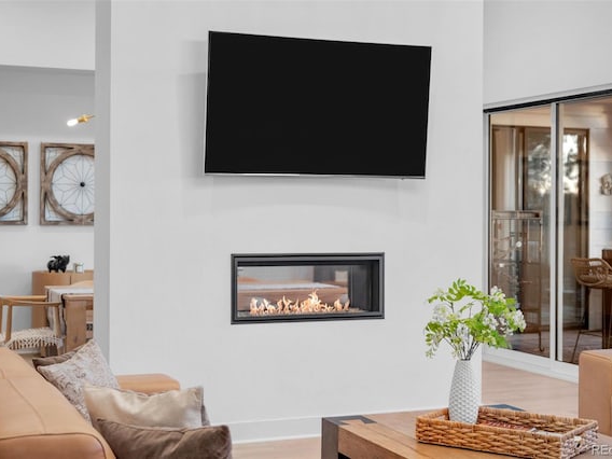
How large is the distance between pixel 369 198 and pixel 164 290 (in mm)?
1328

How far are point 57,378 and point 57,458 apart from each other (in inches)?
31.5

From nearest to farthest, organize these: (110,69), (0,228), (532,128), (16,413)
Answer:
(16,413) < (110,69) < (532,128) < (0,228)

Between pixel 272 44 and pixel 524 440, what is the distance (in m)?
2.80

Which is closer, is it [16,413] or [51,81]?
[16,413]

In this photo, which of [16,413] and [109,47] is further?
[109,47]

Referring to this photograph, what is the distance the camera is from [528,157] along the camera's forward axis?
26.3ft

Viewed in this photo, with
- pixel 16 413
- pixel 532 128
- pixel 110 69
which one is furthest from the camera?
pixel 532 128

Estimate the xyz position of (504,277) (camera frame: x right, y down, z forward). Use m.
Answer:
(1.76, 0.43, 8.33)

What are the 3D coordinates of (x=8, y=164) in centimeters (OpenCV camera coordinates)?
(-300, -66, 951)

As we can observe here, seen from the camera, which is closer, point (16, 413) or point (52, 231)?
point (16, 413)

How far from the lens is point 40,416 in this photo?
7.69 feet

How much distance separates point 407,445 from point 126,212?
226 centimetres

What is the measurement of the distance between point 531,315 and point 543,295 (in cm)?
24

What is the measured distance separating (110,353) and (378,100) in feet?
6.85

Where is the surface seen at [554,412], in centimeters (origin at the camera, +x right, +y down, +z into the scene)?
(161, 118, 608)

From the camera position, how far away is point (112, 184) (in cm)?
503

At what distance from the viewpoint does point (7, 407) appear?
2462mm

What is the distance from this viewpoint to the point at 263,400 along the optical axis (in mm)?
5335

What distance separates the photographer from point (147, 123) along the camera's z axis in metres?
5.10

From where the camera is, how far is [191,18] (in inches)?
205

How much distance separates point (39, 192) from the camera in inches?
381

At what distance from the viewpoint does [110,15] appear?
199 inches
